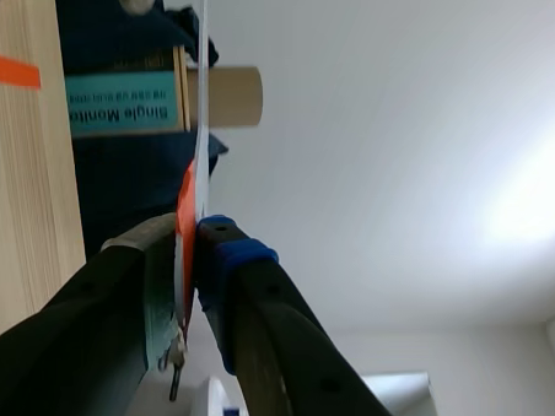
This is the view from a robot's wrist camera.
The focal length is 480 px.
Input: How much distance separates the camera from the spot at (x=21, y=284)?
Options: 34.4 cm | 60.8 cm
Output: 34.4 cm
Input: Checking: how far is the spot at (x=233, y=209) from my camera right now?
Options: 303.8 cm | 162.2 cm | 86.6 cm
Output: 162.2 cm
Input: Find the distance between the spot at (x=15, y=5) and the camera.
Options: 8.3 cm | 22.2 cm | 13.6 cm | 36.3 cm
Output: 36.3 cm
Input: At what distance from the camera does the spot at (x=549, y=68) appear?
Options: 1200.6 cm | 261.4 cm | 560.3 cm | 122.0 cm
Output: 122.0 cm
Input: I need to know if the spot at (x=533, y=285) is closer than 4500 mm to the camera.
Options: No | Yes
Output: Yes
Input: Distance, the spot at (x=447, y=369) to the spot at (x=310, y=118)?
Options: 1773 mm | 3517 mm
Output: 1773 mm
